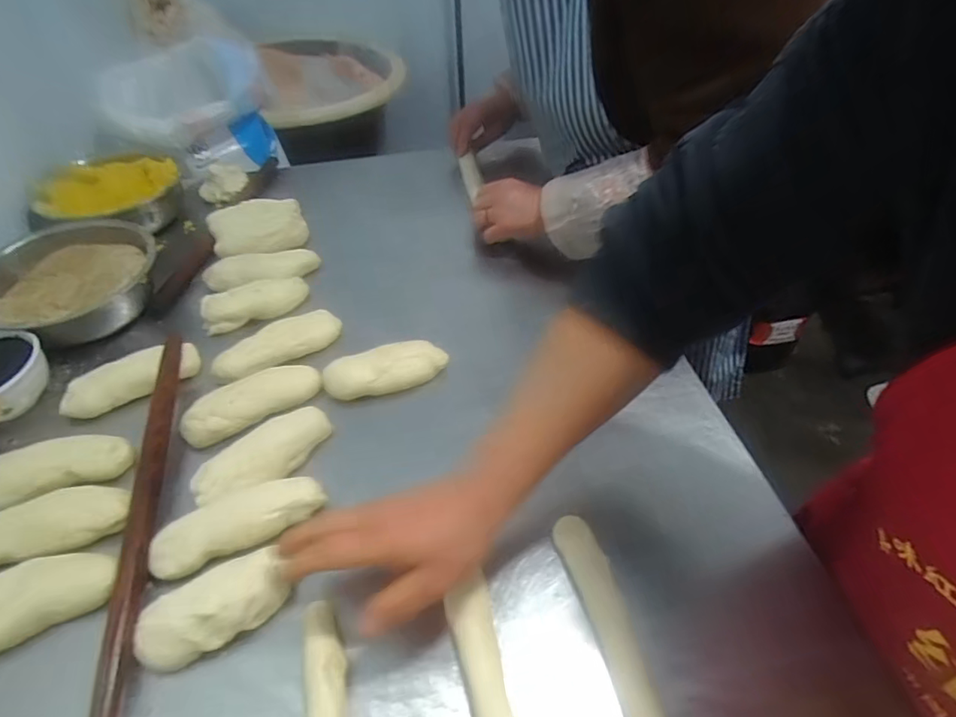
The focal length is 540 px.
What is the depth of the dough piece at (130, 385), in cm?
59.3
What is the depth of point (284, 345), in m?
0.602
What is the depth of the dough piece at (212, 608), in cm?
42.0
